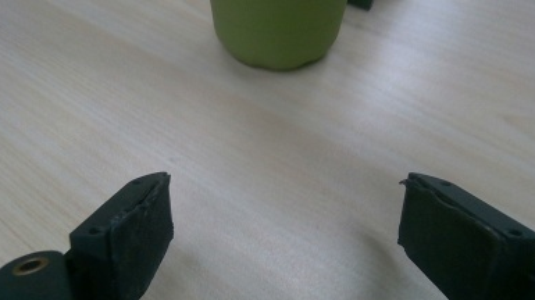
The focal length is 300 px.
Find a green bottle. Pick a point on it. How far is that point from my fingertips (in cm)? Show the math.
Where the fingertips would meet: pixel (281, 184), depth ≈ 11.2 cm
Green bottle: pixel (277, 34), depth ≈ 14.1 cm
Ahead = object depth - fingertip depth = 14.1 - 11.2 = 2.9 cm
Right of the fingertips ≈ 0.0 cm
Down from the fingertips ≈ -6.9 cm
Distance = √(ahead² + right² + down²) = √(2.9² + 0.0² + (-6.9)²) = 7.5 cm
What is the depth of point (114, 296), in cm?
6.3
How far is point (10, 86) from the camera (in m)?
0.156
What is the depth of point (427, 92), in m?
0.157
